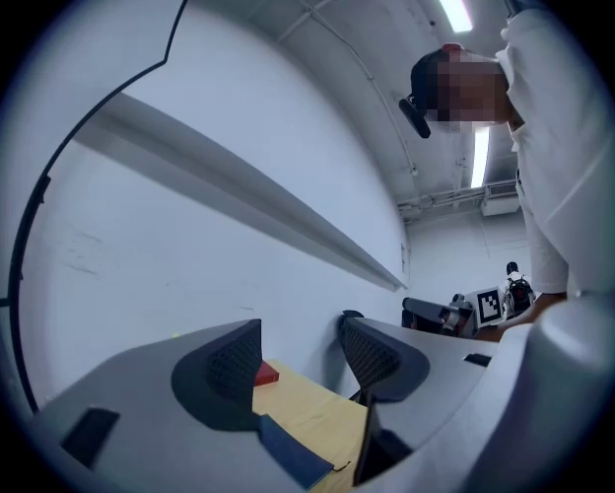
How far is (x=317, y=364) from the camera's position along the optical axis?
81.1 cm

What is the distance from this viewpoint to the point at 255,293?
1.996 ft

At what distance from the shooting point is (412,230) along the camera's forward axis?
302.7cm

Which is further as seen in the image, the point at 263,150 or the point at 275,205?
the point at 275,205

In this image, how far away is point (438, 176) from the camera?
1999 mm

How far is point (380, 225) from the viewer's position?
153.2 centimetres

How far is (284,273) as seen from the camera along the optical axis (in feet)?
2.402

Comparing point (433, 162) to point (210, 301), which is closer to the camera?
point (210, 301)

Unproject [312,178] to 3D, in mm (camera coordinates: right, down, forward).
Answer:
(28, -354, 739)

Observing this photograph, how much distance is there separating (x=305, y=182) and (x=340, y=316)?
0.939m

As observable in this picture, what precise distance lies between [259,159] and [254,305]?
23.46 inches

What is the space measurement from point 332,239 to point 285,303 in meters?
0.520

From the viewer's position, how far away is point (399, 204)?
2.663m

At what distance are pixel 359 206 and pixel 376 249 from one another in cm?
45.8

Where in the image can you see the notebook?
[290,454]

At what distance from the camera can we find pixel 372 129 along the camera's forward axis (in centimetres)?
157.0

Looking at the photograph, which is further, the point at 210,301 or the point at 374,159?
the point at 374,159

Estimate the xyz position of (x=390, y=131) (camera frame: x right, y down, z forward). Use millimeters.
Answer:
(1092, -1513, 1517)
